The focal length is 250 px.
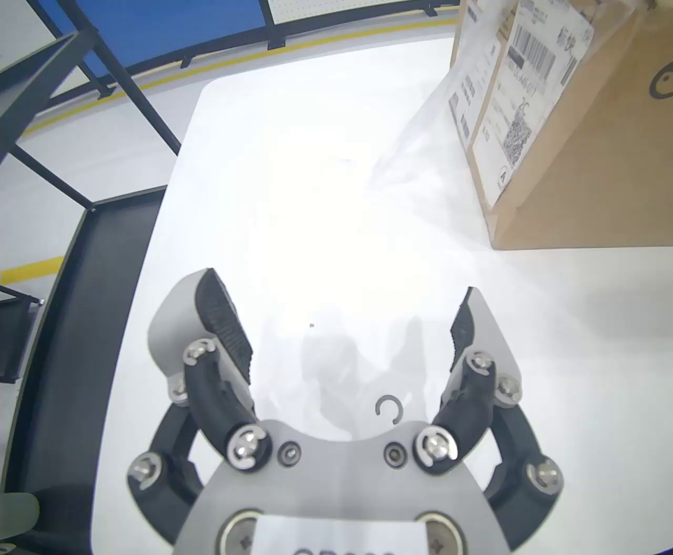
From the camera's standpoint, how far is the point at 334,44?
5.717 feet

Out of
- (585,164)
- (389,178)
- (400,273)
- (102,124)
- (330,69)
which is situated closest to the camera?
(585,164)

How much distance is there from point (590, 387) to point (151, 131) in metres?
2.188

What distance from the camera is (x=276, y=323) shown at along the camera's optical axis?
205mm

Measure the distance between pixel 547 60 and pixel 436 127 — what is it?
0.541 ft

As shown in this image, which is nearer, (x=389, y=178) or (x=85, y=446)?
(x=389, y=178)

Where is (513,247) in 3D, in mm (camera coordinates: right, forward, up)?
(139, 200, 24)

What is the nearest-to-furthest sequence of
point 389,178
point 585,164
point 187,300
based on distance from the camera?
point 187,300, point 585,164, point 389,178

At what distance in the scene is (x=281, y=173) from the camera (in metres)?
0.278

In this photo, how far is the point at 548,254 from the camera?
0.646 ft

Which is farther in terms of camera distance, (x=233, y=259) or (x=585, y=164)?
(x=233, y=259)

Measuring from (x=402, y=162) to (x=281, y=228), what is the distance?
14.3 centimetres

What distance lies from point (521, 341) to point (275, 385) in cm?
18.0

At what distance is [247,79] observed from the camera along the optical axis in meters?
0.377

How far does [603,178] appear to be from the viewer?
13.1 centimetres

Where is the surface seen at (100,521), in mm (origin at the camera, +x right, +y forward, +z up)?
(-176, 158, -177)

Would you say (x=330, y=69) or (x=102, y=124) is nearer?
(x=330, y=69)

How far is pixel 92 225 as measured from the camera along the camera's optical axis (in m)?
0.641

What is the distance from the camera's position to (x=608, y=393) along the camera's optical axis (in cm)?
15.1

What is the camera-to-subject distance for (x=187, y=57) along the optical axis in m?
1.839

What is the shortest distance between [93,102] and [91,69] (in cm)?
24.4

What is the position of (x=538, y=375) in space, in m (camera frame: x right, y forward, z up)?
(0.132, 0.163, -0.066)

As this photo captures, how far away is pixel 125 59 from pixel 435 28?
2.370m
